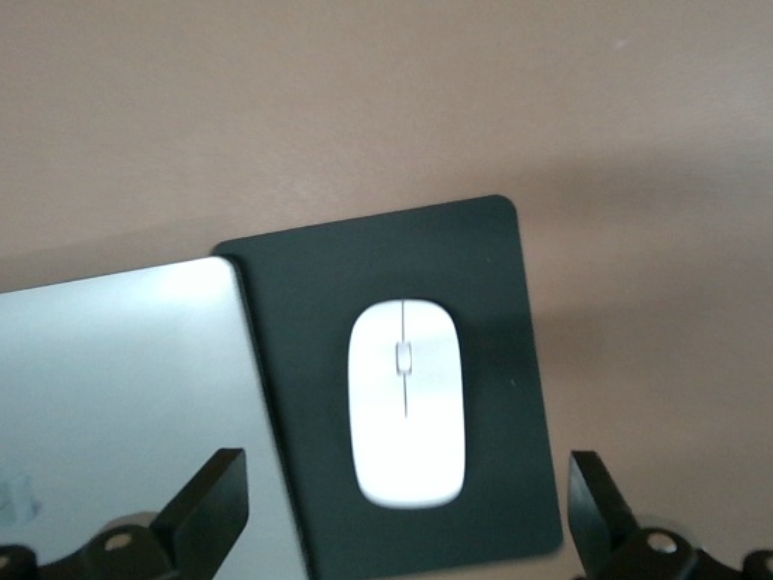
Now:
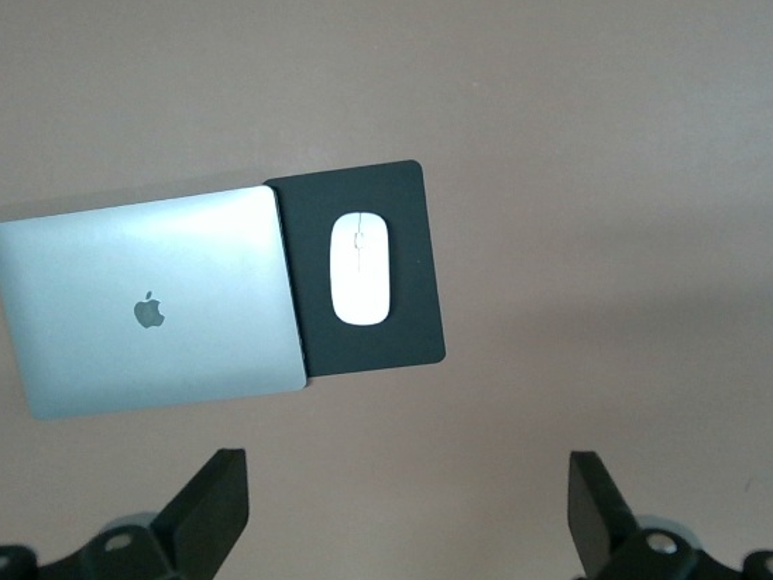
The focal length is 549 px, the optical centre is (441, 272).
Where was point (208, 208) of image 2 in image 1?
[107, 303]
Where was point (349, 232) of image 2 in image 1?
[384, 343]
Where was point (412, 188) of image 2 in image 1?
[499, 248]
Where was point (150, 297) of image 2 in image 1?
[9, 470]
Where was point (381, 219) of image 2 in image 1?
[443, 312]
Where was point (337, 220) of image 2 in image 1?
[360, 318]
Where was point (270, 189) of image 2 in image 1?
[225, 263]
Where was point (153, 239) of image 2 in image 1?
[5, 365]
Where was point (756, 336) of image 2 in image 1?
out of view
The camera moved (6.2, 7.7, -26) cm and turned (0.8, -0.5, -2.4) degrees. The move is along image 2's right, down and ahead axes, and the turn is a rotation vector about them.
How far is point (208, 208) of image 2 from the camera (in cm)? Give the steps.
In image 1: (107, 303)
Lens distortion: small
Corrected for the turn = (107, 303) rotated by (-0.8, 0.5, 2.4) degrees = (112, 297)
Disparity in x = 112 − 208 = -96 px
Pixels from centre = 112 − 441 = -329 px
Depth = (focal length × move right − pixels from centre × move ahead) ÷ disparity = (549 × 6.2 − (-329) × (-26)) ÷ (-96) = (3403.8 − 8554) ÷ (-96) = -5150.2 ÷ (-96) = 53.6 cm
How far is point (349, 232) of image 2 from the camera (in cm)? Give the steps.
In image 1: (384, 343)
Lens distortion: small
Corrected for the turn = (384, 343) rotated by (-0.8, 0.5, 2.4) degrees = (386, 348)
Disparity in y = 348 − 232 = 116 px
Pixels from centre = 348 − 272 = 76 px
Depth = (focal length × move down − pixels from centre × move ahead) ÷ disparity = (549 × 7.7 − 76 × (-26)) ÷ 116 = (4227.3 − (-1976)) ÷ 116 = 6203.3 ÷ 116 = 53.5 cm
